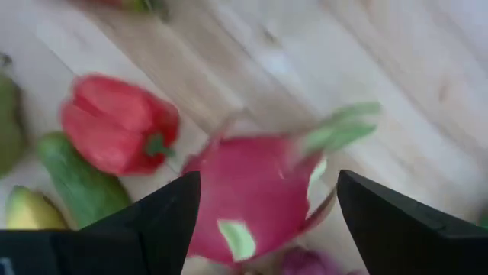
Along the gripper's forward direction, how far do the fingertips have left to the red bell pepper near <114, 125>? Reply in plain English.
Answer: Depth-wise, along the approach, the red bell pepper near <114, 125> lies in front of the fingers by 6.8 centimeters.
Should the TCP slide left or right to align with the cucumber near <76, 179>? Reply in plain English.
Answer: With the gripper as reference, the cucumber near <76, 179> sits to the left.
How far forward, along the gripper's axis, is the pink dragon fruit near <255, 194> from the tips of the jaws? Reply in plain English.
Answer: The fingertips would draw level with the pink dragon fruit near <255, 194> after a forward move of 3.3 centimeters.
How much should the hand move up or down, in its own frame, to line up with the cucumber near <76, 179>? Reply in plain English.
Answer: The up/down offset of the cucumber near <76, 179> from the tool axis, in the gripper's frame, is 4.5 centimeters down.
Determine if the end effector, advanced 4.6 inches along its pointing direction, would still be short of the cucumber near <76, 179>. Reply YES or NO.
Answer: NO
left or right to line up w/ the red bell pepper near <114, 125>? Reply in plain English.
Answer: To bring the tool in line with the red bell pepper near <114, 125>, nudge it left.
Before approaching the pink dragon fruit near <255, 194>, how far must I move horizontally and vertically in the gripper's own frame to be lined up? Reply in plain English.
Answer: The sideways and vertical offset from the gripper's axis to the pink dragon fruit near <255, 194> is 0.4 centimeters to the left and 2.9 centimeters down.
